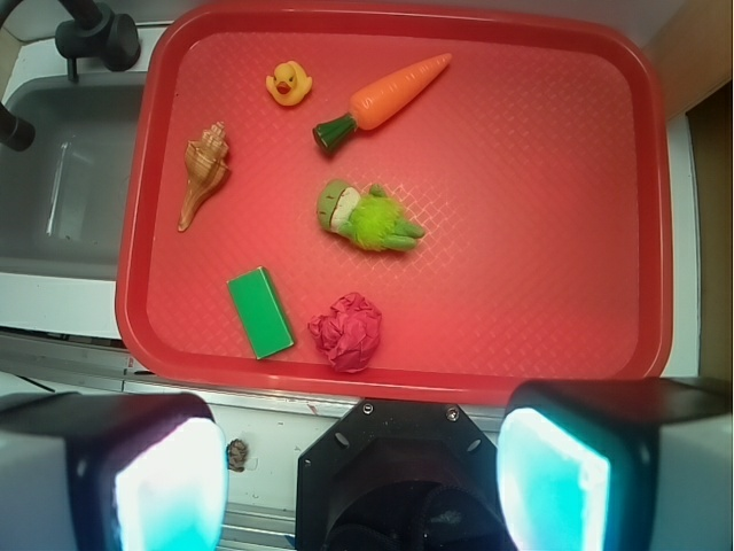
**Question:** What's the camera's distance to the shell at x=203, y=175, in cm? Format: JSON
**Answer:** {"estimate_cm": 27.7}

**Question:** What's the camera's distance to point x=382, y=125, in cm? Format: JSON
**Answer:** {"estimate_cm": 29.7}

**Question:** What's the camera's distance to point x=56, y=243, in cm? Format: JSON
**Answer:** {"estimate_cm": 30.9}

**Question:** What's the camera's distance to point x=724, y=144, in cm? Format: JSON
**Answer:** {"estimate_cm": 25.9}

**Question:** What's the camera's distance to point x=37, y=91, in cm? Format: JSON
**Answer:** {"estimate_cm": 32.3}

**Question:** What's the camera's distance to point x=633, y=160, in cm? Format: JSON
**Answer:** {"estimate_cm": 29.0}

